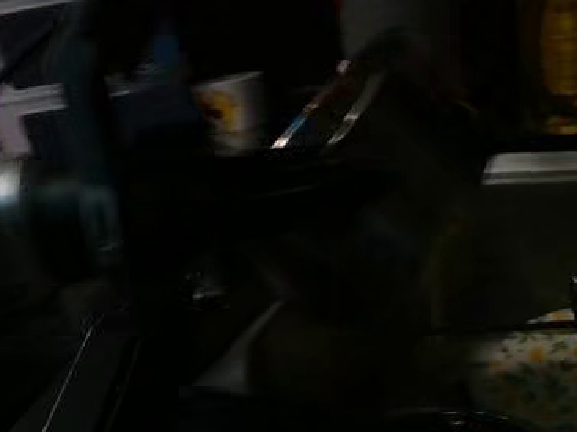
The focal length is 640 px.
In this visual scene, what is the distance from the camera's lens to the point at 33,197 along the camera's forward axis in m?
0.220

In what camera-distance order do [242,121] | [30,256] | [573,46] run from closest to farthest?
[30,256], [573,46], [242,121]

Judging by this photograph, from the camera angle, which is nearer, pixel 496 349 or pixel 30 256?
pixel 30 256

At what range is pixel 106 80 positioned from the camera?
7.86 inches

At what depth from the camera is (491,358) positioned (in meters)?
0.537

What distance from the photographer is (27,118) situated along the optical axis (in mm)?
661

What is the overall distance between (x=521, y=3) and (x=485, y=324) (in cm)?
29.1

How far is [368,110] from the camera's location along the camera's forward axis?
24.8cm

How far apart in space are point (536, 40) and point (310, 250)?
16.14 inches

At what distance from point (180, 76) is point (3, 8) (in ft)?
0.593

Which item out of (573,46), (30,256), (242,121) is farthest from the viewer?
(242,121)

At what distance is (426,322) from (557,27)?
284 mm

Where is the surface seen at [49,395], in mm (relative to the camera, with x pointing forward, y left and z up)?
(78, 28, -21)

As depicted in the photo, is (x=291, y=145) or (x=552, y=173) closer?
(x=291, y=145)

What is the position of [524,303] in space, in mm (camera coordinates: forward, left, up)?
(569, -215, -80)

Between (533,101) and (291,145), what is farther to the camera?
(533,101)

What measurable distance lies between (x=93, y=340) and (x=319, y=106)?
0.181 m

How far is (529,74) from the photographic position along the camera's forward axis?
0.568 m

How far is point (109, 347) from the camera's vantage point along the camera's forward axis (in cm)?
8.4

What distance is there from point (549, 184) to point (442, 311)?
0.487 ft

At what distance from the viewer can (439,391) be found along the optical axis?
526 mm

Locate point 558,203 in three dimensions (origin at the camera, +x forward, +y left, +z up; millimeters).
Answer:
(535, -234, 11)

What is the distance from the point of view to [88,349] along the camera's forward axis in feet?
0.276
